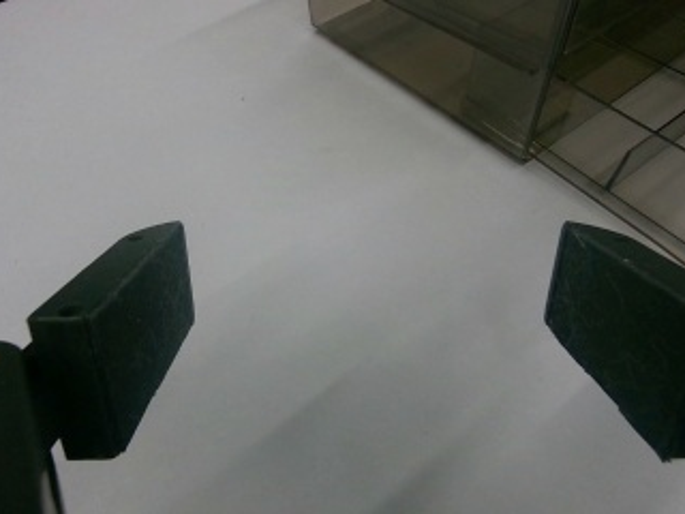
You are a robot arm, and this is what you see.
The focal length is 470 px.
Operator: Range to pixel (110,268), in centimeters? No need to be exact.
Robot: Close to 8 cm.
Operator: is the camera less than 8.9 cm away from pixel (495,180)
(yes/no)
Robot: No.
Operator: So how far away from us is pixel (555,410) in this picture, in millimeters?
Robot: Somewhere near 121 mm.
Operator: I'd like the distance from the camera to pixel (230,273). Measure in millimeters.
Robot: Roughly 156 mm from the viewpoint.
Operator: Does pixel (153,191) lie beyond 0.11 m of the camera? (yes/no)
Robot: Yes.
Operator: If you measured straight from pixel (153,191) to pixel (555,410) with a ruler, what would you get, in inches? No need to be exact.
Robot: The distance is about 6 in.
